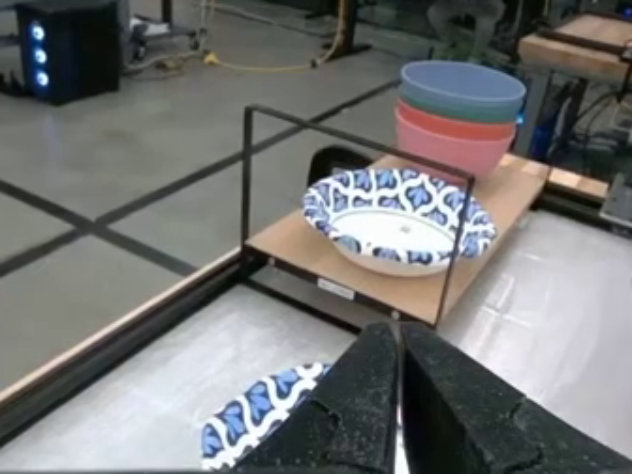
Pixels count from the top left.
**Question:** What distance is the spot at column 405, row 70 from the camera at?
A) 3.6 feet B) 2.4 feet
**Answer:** B

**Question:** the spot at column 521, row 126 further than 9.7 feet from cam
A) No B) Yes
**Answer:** A

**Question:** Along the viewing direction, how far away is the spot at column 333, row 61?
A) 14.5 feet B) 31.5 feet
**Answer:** A

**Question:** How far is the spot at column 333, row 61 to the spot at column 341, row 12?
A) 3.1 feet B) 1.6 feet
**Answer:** B

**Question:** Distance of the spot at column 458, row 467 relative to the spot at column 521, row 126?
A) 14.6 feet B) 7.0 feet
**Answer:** B

